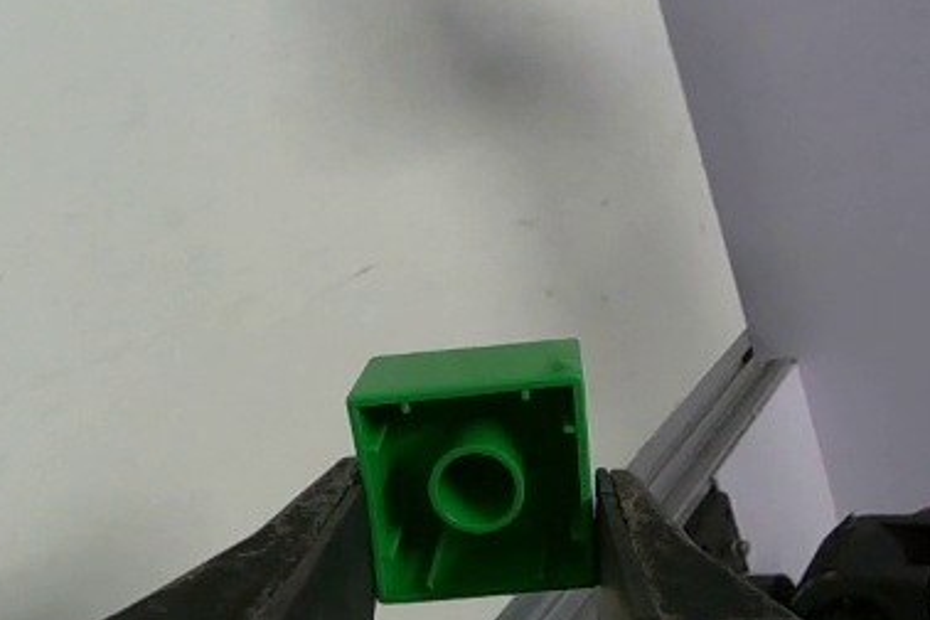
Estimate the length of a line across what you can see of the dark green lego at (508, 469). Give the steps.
True size ≈ 3.2 cm
Endpoints: (365, 483), (590, 462)
Apparent size = √((590 - 365)² + (483 - 462)²) = 226 px
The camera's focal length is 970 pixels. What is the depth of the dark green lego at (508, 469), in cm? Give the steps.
Distance from the camera = focal length · true size / apparent size = 970 · 3.2 / 226 = 13.7 cm
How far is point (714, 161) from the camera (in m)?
0.69
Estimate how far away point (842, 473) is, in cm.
75.2
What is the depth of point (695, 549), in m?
0.10
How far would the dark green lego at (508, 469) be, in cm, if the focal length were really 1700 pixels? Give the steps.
Distance from the camera = focal length · true size / apparent size = 1700 · 3.2 / 226 = 24.1 cm
